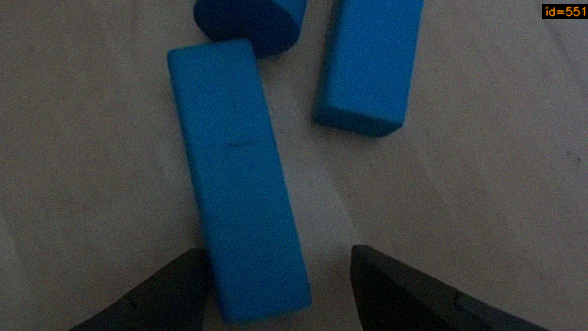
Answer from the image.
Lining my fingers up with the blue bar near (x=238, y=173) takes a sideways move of 11 mm to the left.
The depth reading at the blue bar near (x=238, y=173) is 96 mm.
